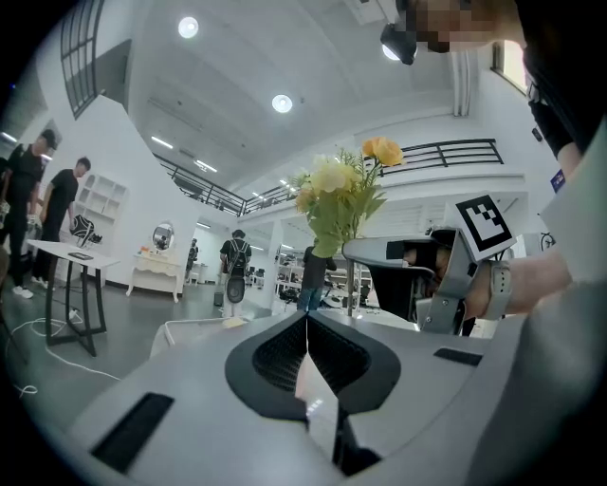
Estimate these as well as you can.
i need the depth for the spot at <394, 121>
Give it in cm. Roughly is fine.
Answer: ~256 cm
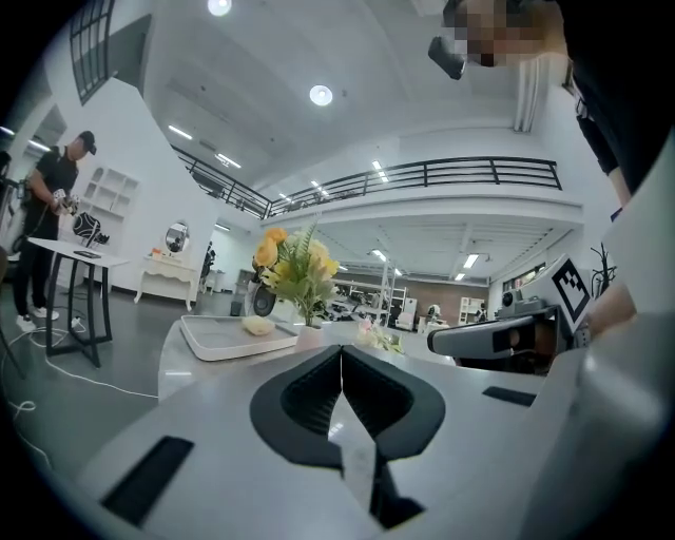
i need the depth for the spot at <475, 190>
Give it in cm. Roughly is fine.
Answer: ~172 cm
